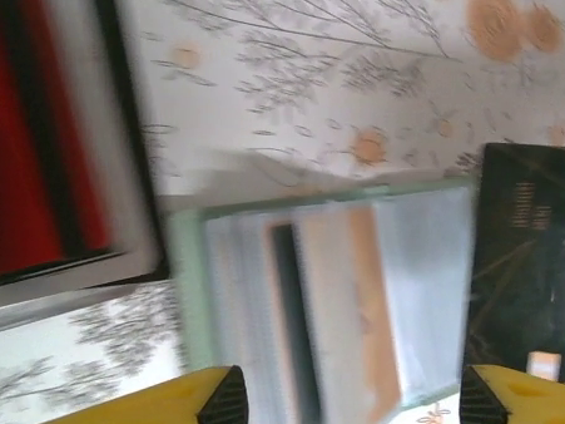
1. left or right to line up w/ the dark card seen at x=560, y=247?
right
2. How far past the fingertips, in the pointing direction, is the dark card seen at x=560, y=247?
approx. 6.5 centimetres
